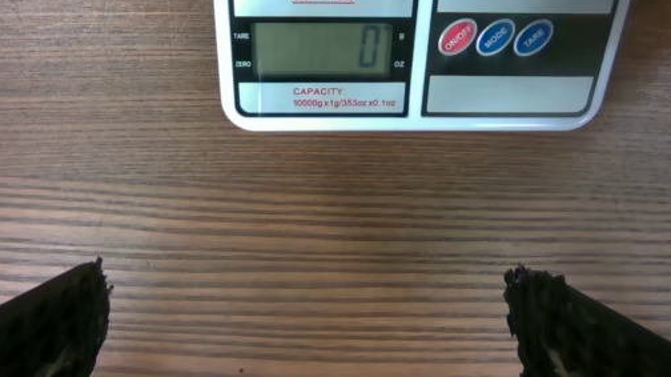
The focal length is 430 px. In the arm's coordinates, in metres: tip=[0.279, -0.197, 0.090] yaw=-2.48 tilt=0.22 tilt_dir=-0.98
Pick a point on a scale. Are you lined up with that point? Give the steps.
Scale: pixel (406, 23)
Spot straight below the gripper: (311, 160)
Error right in the picture ≈ 0.035 m
Error up in the picture ≈ 0.059 m
Picture right, in the arm's axes = (cos(yaw), sin(yaw)) = (cos(-2.48), sin(-2.48)) = (-0.789, -0.614)
Picture up, in the arm's axes = (-sin(yaw), cos(yaw)) = (0.614, -0.789)
Move = error right * picture right + error up * picture up = 0.035 * (-0.789, -0.614) + 0.059 * (0.614, -0.789) = (0.009, -0.068) m
Goal = tip + move = (0.279, -0.197) + (0.009, -0.068) = (0.288, -0.265) m
Distance to move = sqrt(0.009^2 + (-0.068)^2) = 0.069 m
Lined up (within 0.02 m)? 0.069 >= 0.02, so no
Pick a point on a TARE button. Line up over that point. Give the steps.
TARE button: pixel (534, 37)
Spot straight below the gripper: (311, 160)
Error right in the picture ≈ 0.084 m
Error up in the picture ≈ 0.055 m
Picture right, in the arm's axes = (cos(yaw), sin(yaw)) = (cos(-2.48), sin(-2.48)) = (-0.789, -0.614)
Picture up, in the arm's axes = (-sin(yaw), cos(yaw)) = (0.614, -0.789)
Move = error right * picture right + error up * picture up = 0.084 * (-0.789, -0.614) + 0.055 * (0.614, -0.789) = (-0.033, -0.095) m
Goal = tip + move = (0.279, -0.197) + (-0.033, -0.095) = (0.246, -0.292) m
Distance to move = sqrt((-0.033)^2 + (-0.095)^2) = 0.101 m
Already lined up (within 0.02 m)? 0.101 >= 0.02, so no
